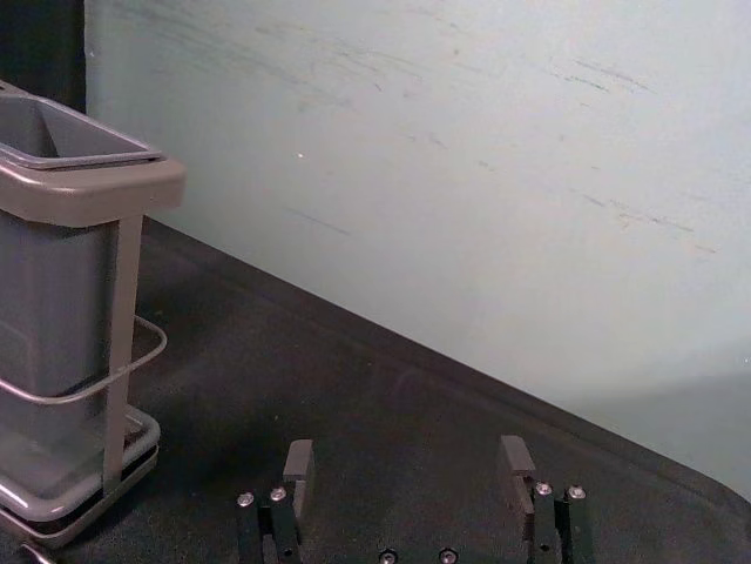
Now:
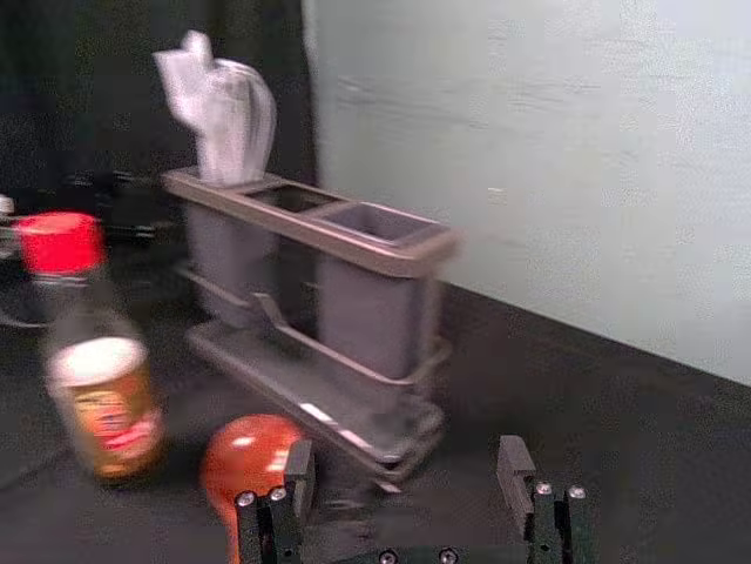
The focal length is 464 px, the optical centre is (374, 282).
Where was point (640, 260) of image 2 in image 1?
[434, 251]
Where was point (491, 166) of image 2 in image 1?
[299, 128]
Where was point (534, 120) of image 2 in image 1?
[349, 86]
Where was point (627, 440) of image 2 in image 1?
[399, 454]
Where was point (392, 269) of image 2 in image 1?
[24, 206]
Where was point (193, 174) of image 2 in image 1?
out of view
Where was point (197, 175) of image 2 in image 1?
out of view
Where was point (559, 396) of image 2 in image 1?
[331, 401]
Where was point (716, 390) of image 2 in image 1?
[488, 392]
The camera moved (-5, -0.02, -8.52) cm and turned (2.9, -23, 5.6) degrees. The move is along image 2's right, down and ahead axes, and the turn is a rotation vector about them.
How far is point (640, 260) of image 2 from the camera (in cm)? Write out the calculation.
Match in image 1: (434, 251)
Lens distortion: small
Corrected for the turn = (434, 251) rotated by (-2.9, 23, -5.6) degrees = (642, 255)
Disparity in y = 255 − 260 = -5 px, too small to triangulate
Depth by eye ≈ 71.2 cm
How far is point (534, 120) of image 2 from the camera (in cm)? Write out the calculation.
Match in image 1: (349, 86)
Lens distortion: small
Corrected for the turn = (349, 86) rotated by (-2.9, 23, -5.6) degrees = (521, 98)
Disparity in y = 98 − 120 = -22 px
Pixels from centre = 98 − 282 = -184 px
Depth = (focal length × move down − pixels from centre × move ahead) ÷ disparity = (464 × (-0.02) − (-184) × (-8.52)) ÷ (-22) = (-9.28 − 1567.68) ÷ (-22) = -1576.96 ÷ (-22) = 71.7 cm
